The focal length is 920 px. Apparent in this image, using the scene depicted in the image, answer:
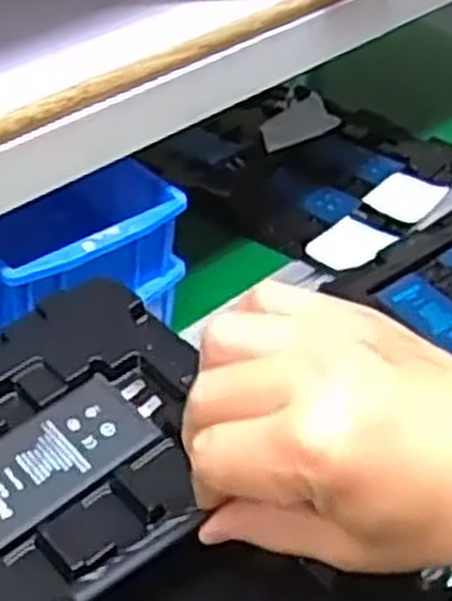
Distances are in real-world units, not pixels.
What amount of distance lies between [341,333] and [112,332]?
156mm

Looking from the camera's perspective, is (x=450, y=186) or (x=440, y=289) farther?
(x=450, y=186)

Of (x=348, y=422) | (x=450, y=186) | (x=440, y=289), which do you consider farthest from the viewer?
(x=450, y=186)

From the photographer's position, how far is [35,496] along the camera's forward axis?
1.217 ft

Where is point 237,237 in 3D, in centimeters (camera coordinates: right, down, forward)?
(0.9, -5.1, 73.8)

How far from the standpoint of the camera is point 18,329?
42.7cm

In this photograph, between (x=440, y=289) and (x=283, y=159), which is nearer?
(x=440, y=289)

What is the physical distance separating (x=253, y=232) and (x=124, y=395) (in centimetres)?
34.8

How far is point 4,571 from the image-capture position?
1.141 ft

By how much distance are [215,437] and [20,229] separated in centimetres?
38.7

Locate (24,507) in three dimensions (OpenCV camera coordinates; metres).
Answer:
(-0.081, 0.082, 0.367)

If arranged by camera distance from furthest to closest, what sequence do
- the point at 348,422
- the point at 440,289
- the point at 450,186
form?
the point at 450,186, the point at 440,289, the point at 348,422

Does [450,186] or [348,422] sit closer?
[348,422]

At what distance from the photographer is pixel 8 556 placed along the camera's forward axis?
355 millimetres

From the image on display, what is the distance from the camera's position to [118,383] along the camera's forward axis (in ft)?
1.36

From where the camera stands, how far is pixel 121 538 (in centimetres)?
36.4

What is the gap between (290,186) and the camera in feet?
2.57

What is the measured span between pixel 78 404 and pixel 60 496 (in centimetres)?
4.6

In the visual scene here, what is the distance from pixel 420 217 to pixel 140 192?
26.4 cm

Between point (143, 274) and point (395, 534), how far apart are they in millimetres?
330

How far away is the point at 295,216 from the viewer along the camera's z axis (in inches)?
29.54

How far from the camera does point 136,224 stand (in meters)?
0.54

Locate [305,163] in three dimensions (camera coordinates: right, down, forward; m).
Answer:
(0.069, -0.121, 0.807)
